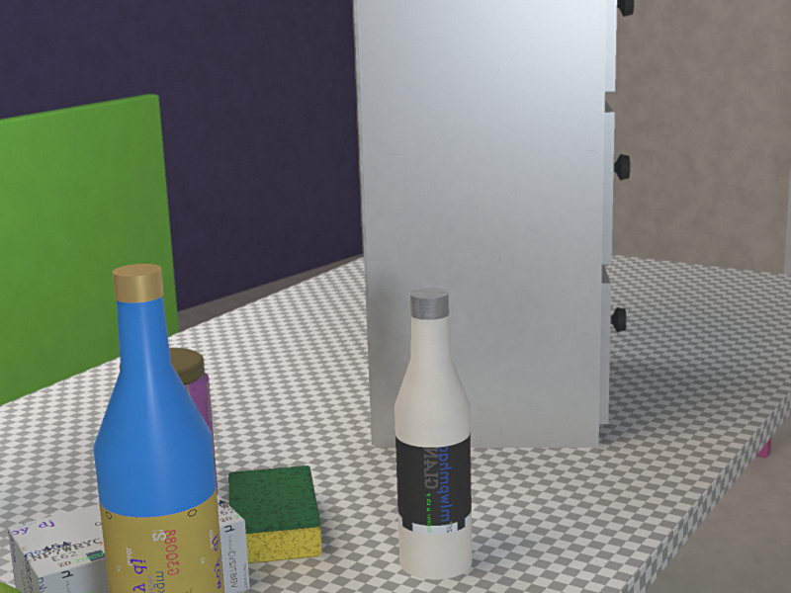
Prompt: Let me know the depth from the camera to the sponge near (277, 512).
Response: Somewhere near 1.02 metres.

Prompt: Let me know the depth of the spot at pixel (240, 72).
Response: Somewhere near 4.83 metres.

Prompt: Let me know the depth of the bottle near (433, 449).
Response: Somewhere near 0.94 metres.

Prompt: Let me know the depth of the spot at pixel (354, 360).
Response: Somewhere near 1.49 metres.

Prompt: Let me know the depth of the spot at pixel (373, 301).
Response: Somewhere near 1.18 metres.

